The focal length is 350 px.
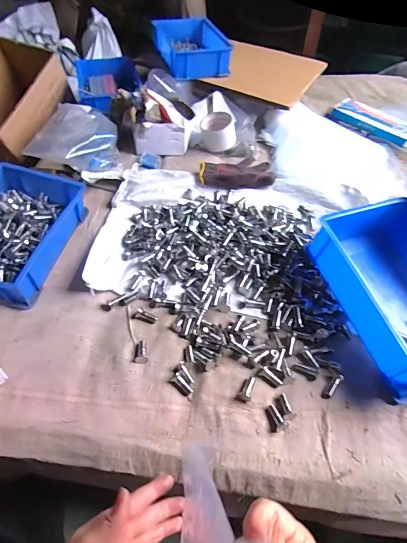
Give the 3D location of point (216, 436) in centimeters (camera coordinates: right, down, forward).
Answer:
(1.8, 22.3, 47.8)

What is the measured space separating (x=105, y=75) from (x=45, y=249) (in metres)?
0.83

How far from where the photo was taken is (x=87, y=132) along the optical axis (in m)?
0.80

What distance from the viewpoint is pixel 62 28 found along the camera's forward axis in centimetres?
152.1

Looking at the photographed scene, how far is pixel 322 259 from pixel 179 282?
255mm

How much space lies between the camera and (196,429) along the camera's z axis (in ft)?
1.59

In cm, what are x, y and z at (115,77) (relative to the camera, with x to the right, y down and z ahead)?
(-29.2, -64.7, 118.0)

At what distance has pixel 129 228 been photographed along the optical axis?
74.1cm

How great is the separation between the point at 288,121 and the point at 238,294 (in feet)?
1.98

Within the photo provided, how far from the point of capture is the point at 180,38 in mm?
1103

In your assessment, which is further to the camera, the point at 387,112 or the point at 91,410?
the point at 387,112

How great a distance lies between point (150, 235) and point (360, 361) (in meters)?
0.44

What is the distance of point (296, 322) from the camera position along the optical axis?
0.59 m

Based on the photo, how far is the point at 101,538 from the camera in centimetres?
32.4

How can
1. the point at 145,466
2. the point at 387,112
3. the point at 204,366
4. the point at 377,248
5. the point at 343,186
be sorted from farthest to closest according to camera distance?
the point at 387,112, the point at 343,186, the point at 377,248, the point at 204,366, the point at 145,466

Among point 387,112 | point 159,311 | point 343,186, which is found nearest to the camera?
point 159,311

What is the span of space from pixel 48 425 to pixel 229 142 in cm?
74.1

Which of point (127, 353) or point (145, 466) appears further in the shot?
point (127, 353)

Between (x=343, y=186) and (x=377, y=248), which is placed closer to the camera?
(x=377, y=248)

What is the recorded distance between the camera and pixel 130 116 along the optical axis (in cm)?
91.2

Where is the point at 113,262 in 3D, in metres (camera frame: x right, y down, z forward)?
(-0.170, -0.016, 0.669)

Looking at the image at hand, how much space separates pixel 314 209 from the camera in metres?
0.78

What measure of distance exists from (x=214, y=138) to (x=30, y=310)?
1.966ft
